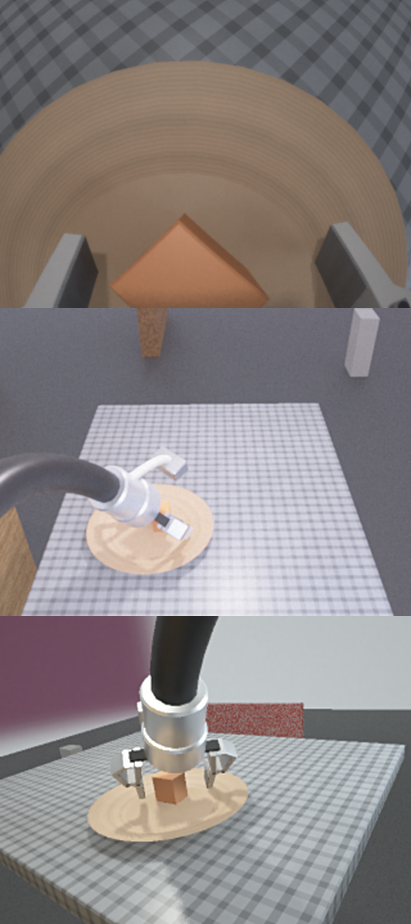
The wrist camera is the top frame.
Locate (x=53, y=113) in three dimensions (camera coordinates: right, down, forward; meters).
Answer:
(-0.072, -0.018, 0.106)

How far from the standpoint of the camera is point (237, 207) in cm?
11.6

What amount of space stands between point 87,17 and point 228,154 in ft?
0.408

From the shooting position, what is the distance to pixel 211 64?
0.112 metres

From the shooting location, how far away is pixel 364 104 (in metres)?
0.131

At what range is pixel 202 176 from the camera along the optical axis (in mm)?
118

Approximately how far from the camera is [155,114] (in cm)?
11.3

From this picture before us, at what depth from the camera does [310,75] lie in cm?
13.3

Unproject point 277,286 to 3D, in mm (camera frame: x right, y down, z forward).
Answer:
(35, 63, 109)

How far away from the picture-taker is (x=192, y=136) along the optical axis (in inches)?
4.53

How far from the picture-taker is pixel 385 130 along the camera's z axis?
0.423 feet

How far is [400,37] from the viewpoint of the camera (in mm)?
143

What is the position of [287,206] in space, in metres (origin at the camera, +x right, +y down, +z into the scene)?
(0.038, 0.025, 0.115)
